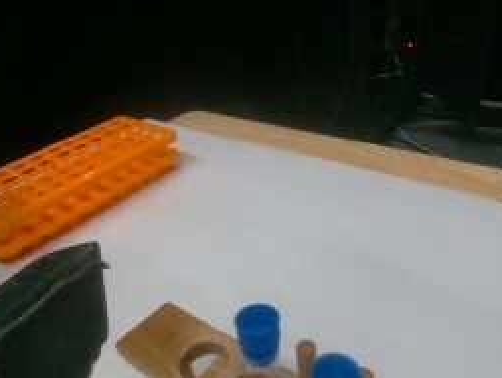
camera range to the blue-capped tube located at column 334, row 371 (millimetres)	138
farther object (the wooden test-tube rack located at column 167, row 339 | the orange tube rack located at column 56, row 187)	orange tube rack
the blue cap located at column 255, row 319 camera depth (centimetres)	15.5
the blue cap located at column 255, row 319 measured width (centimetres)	1.5
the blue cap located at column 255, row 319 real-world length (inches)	0.9
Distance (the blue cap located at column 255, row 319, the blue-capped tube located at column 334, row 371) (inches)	1.3
